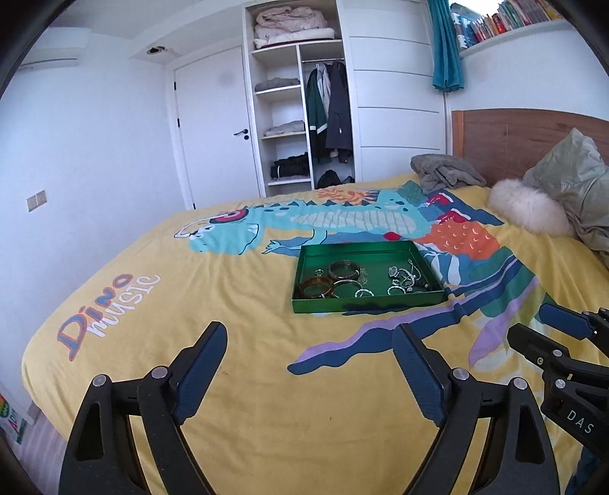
Query: farther from camera: point (367, 407) or point (290, 88)?
Result: point (290, 88)
Query: Now find how far point (290, 88) is from point (246, 145). Report lengths in cm. Leave out the unit.
Result: 84.7
Query: Find the depth of point (297, 321). Report lengths in cm. Leave out the unit.
Result: 43.0
Query: From the camera, how far is point (246, 145) (cm)? Leave out the unit.
Result: 208.4
